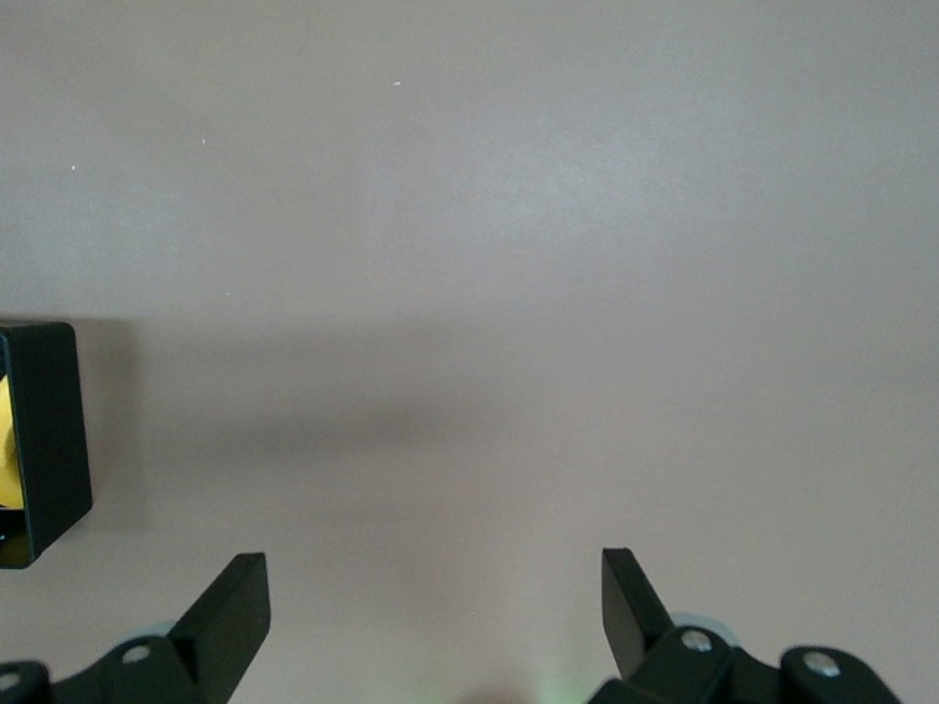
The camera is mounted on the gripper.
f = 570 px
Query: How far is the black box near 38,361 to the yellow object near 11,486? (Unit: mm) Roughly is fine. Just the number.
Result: 127
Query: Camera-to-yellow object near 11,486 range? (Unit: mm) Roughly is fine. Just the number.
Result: 560
